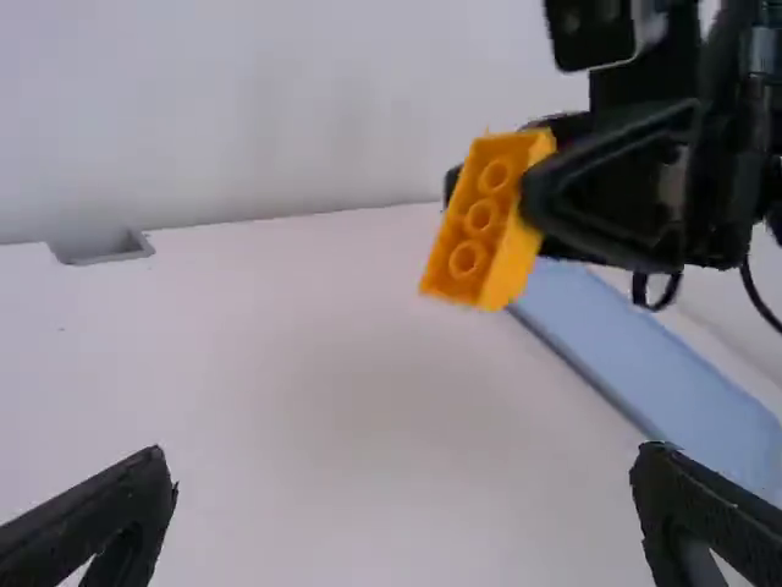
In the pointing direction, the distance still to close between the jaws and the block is 89 mm.
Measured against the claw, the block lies right.
